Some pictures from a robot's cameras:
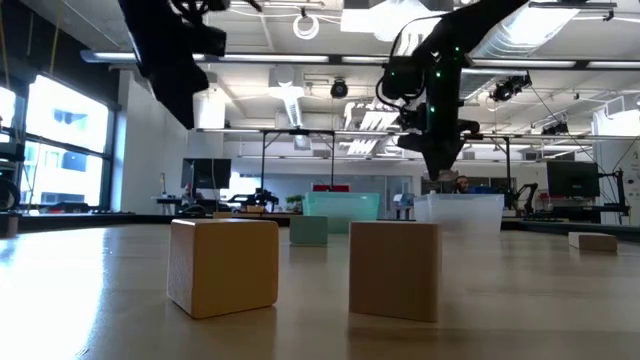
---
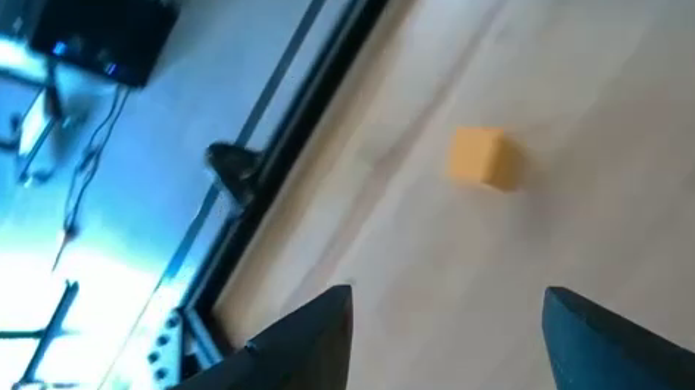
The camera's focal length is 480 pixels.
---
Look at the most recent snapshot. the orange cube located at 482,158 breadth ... 4.5 cm
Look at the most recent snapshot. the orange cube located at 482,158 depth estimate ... 26.0 cm
